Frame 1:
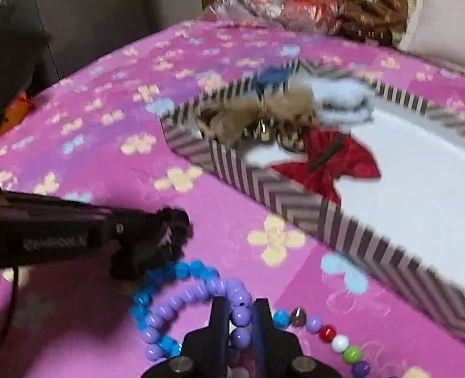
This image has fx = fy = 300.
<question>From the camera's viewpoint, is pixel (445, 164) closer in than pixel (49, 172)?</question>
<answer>yep</answer>
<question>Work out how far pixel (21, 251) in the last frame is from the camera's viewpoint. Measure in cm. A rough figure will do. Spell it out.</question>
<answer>nine centimetres</answer>
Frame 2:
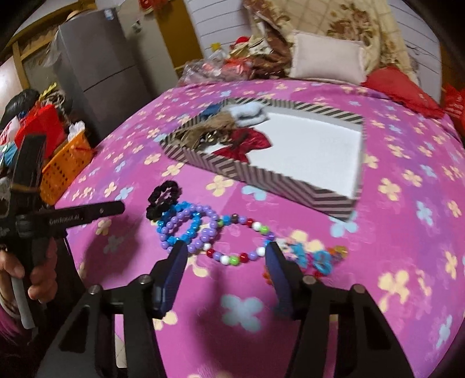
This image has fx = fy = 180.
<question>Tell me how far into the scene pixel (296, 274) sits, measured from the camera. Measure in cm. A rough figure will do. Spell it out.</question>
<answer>eight centimetres</answer>
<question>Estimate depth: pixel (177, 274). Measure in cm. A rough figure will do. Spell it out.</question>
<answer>nine centimetres</answer>
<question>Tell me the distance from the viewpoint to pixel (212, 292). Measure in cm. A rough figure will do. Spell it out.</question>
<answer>fifteen centimetres</answer>
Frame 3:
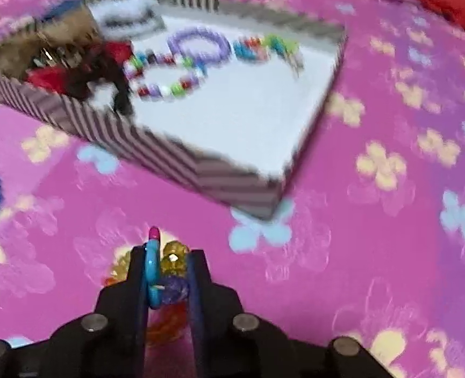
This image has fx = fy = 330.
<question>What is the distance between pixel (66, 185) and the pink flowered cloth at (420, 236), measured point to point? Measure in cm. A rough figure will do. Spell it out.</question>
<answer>twenty-three centimetres</answer>
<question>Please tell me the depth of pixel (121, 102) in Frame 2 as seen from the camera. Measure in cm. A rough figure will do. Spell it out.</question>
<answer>one hundred nine centimetres</answer>
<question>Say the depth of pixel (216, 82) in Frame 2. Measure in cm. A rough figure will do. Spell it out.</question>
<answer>eighty centimetres</answer>
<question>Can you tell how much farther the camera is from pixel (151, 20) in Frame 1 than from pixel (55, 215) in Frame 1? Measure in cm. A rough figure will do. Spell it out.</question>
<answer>one hundred fifty-one centimetres</answer>
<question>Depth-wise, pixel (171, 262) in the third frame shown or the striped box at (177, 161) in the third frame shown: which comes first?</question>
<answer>pixel (171, 262) in the third frame shown</answer>
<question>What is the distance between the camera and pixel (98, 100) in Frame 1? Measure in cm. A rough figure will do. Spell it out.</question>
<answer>forty-six centimetres</answer>
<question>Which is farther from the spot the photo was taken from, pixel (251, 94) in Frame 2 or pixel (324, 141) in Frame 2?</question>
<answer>pixel (251, 94) in Frame 2</answer>
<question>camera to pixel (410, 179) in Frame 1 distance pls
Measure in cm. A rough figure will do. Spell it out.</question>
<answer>twenty-three centimetres</answer>
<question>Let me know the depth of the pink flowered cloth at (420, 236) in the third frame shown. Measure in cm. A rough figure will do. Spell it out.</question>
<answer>eighteen centimetres</answer>
